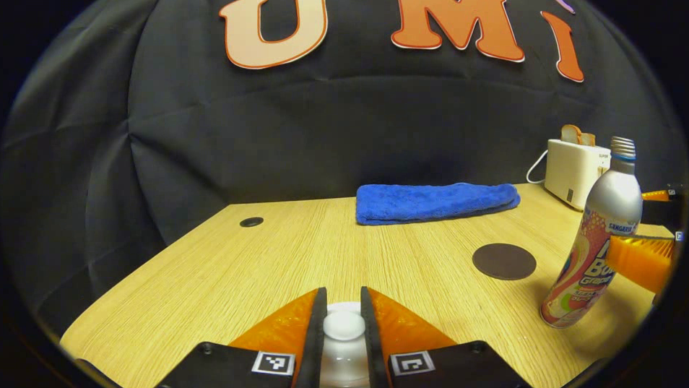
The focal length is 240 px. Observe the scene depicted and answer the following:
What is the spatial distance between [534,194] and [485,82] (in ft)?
1.161

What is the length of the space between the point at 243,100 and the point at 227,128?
0.094 metres

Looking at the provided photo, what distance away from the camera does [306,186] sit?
0.593 metres

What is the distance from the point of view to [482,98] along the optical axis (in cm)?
43.9

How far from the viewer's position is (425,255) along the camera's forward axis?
321 mm

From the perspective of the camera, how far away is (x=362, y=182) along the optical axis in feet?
1.919

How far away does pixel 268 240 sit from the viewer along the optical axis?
0.415m

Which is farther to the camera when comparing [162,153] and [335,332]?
[162,153]

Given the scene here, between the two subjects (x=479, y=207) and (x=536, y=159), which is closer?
(x=479, y=207)

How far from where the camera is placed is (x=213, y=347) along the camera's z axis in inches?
2.40

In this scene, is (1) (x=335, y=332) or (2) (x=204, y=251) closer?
(1) (x=335, y=332)

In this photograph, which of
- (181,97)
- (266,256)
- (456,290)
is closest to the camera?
(456,290)

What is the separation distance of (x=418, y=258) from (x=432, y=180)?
31.0 cm

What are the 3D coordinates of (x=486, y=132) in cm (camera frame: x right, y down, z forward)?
(35.1, -17.2, 47.6)

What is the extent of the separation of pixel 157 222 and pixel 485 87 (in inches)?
39.98

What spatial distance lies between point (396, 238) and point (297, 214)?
249 mm

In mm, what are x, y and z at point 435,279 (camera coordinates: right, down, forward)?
(118, 124, 262)

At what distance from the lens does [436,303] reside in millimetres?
218

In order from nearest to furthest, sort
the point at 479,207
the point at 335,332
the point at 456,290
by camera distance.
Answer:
1. the point at 335,332
2. the point at 456,290
3. the point at 479,207

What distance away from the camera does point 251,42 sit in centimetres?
43.2

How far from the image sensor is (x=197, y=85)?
0.463 metres

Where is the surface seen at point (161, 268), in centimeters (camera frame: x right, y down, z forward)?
(-32.1, 14.9, 29.2)

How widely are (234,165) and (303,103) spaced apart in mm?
258
